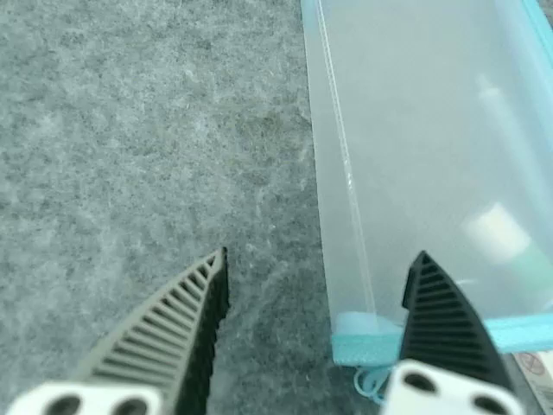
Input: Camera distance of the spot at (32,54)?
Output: approx. 165 millimeters
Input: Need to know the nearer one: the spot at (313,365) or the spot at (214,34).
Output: the spot at (313,365)
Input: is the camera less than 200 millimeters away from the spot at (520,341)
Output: yes
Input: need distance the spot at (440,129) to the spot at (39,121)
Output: approx. 180 millimeters
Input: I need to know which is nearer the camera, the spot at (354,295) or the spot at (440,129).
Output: the spot at (354,295)
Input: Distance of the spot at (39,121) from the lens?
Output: approx. 155 millimeters
